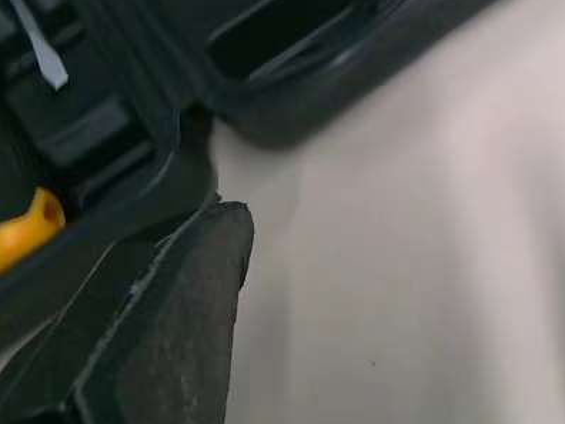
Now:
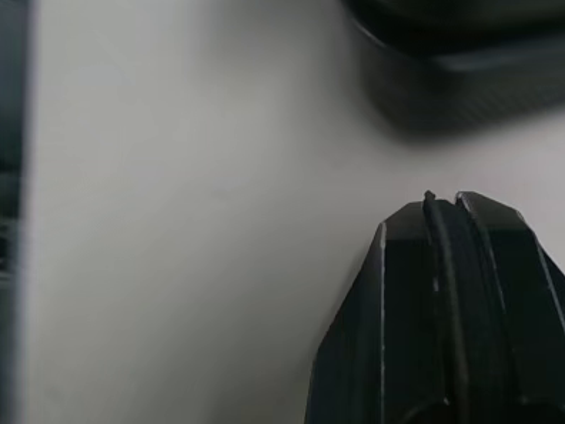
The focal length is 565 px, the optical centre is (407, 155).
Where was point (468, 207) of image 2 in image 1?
on the gripper
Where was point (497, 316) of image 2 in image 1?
on the gripper
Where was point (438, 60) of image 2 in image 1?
moved
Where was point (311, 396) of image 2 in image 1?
on the gripper
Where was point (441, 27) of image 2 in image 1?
moved
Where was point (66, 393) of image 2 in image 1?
out of view
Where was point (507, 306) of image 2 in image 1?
on the gripper
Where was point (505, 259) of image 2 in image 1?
on the gripper
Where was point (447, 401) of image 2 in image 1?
on the gripper
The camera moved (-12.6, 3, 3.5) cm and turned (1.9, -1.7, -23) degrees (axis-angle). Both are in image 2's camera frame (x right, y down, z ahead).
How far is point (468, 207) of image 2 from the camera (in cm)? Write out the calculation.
In image 1: it moves with the camera, so can't triangulate
Depth ≈ 8.6 cm
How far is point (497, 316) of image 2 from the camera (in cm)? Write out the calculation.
In image 1: it moves with the camera, so can't triangulate
Depth ≈ 6.2 cm
